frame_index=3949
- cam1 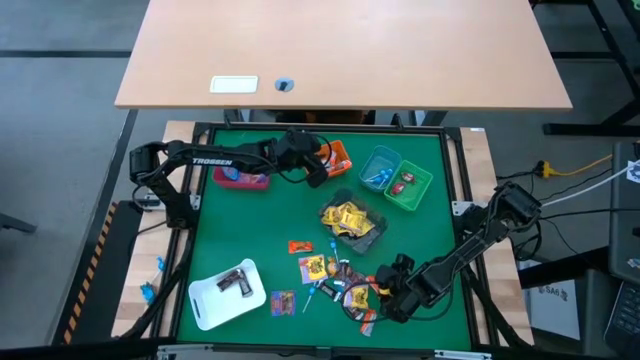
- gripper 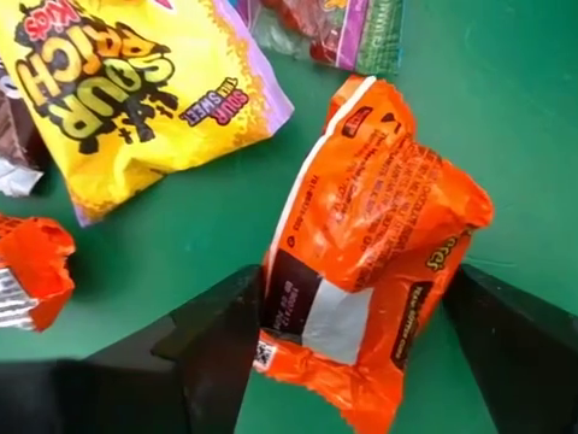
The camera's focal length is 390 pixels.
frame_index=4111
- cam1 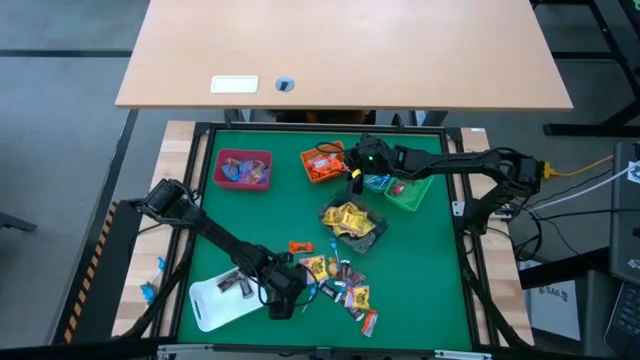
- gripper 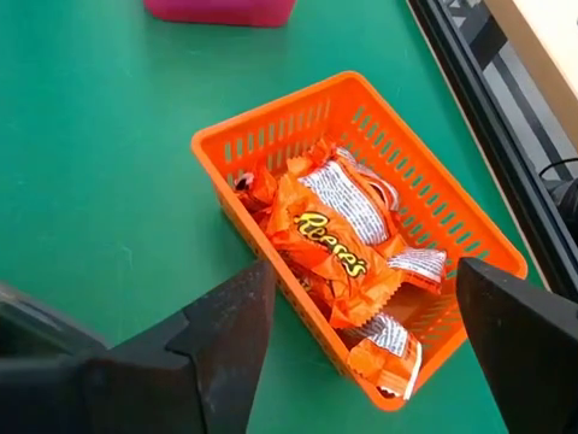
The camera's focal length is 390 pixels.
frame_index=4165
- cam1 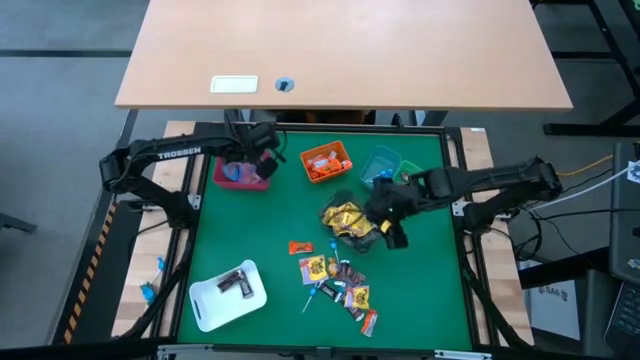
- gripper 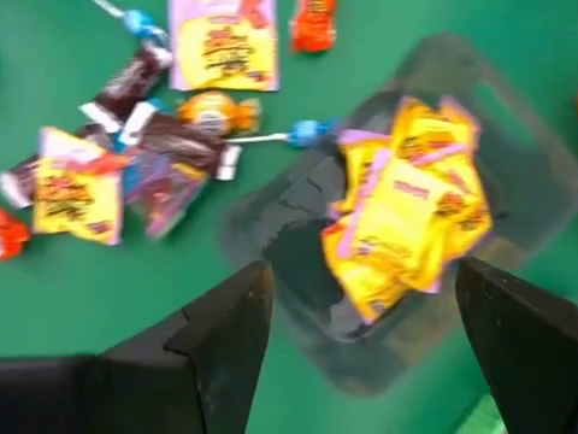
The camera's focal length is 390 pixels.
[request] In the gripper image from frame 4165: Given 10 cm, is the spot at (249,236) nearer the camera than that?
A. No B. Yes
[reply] A.
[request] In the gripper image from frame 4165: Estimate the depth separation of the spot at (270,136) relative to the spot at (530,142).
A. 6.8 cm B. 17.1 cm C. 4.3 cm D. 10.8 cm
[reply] A.
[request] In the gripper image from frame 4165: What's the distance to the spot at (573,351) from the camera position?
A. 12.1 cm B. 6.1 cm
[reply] B.
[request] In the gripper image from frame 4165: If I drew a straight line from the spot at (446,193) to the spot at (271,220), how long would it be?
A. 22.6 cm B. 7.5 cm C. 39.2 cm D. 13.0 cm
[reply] D.
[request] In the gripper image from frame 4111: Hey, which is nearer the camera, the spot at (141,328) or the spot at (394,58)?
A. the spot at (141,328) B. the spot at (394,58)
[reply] A.
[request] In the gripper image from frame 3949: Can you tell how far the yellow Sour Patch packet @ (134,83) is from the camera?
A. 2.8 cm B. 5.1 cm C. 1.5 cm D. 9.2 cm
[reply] D.
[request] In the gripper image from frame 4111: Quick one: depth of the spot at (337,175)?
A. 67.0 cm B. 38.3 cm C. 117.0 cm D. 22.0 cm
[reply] D.
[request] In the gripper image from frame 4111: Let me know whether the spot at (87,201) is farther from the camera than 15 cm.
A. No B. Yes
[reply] B.
